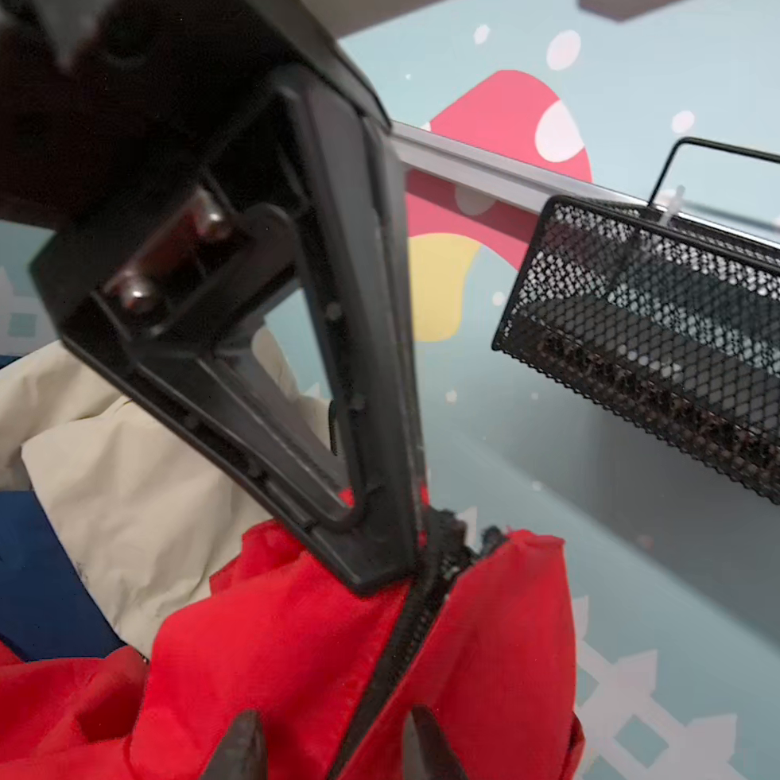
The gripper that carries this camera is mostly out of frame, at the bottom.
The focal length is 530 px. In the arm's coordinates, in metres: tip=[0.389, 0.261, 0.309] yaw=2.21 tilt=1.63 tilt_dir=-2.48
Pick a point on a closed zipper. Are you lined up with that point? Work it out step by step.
Closed zipper: at (402, 637)
Spot straight below the gripper: (328, 774)
Gap right in the image ≈ 0.007 m
Gap up in the image ≈ 0.012 m
Image right, in the arm's axes = (cos(yaw), sin(yaw)) = (cos(2.21), sin(2.21)) = (-0.597, 0.803)
Image up, in the arm's axes = (-sin(yaw), cos(yaw)) = (-0.803, -0.597)
Move = gap right × image right + gap up × image up = 0.007 × (-0.597, 0.803) + 0.012 × (-0.803, -0.597) = (-0.014, -0.002) m
New position = tip + move = (0.389, 0.261) + (-0.014, -0.002) = (0.375, 0.259) m
Length of the move = √((-0.014)² + (-0.002)²) = 0.014 m
Lined up (within 0.02 m)? 0.014 < 0.02, so yes
